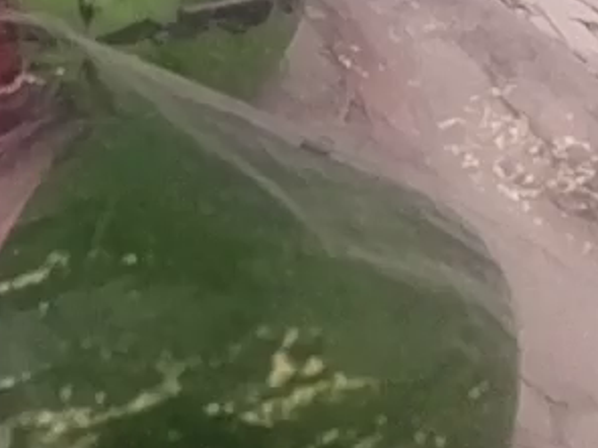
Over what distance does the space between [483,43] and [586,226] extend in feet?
0.244

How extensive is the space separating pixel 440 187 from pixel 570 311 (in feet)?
0.153

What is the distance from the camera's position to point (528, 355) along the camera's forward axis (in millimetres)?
156

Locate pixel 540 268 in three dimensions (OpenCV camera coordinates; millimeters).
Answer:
(61, 11, 170)

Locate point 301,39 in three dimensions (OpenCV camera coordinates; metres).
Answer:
(0.001, -0.055, 0.204)

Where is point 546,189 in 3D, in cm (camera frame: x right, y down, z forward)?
(6.8, -0.9, 18.5)

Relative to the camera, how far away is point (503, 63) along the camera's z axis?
0.703 ft

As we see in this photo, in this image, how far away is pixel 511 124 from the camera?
0.199 meters

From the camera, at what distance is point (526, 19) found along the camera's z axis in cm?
23.0

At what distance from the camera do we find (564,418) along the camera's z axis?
14.6 cm

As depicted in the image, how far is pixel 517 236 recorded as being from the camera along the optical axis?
0.576 ft

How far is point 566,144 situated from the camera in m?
0.195

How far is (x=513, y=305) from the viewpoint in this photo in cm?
16.3

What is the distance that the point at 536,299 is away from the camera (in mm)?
165
